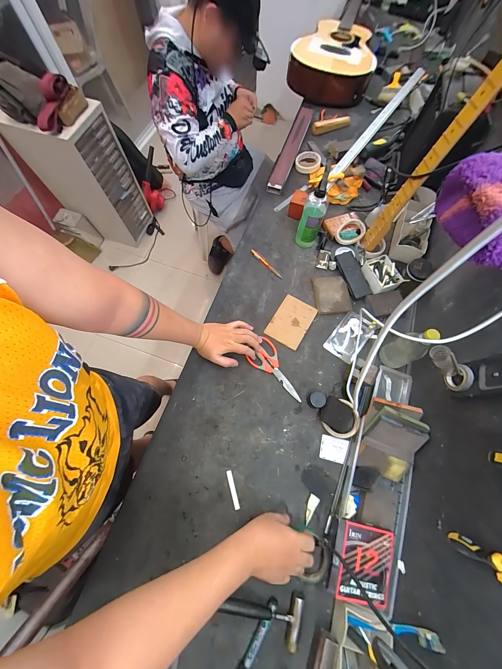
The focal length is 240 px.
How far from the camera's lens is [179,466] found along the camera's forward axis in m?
0.575

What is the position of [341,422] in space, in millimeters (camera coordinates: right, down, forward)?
(223, 217, 594)

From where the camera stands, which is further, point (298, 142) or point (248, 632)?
point (298, 142)

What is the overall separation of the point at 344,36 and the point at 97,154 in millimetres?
1280

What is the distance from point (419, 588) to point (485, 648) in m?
0.120

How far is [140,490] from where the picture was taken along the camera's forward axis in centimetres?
55.1

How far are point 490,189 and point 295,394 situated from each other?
520mm

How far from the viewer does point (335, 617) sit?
1.557ft

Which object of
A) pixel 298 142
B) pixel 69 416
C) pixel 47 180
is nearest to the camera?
pixel 69 416

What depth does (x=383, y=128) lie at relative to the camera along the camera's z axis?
0.978m

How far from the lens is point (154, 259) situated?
1719 millimetres

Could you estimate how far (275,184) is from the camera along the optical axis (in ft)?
2.840

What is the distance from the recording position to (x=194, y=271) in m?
1.682

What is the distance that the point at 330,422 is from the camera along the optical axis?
589mm

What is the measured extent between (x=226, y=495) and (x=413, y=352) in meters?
0.542

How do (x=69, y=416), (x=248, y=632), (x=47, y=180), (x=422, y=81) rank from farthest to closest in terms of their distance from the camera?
(x=47, y=180) > (x=422, y=81) > (x=248, y=632) > (x=69, y=416)

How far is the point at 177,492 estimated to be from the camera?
55.8 centimetres

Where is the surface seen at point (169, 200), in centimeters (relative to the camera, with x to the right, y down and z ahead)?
(-63.2, -104.1, 187.4)

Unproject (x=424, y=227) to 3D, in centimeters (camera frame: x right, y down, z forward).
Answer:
(54.3, -33.4, 75.5)

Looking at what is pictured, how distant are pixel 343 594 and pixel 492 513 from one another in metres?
0.306

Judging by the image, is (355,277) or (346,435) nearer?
(346,435)

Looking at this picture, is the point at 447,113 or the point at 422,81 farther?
the point at 422,81

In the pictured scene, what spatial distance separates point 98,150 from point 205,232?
66.1 cm
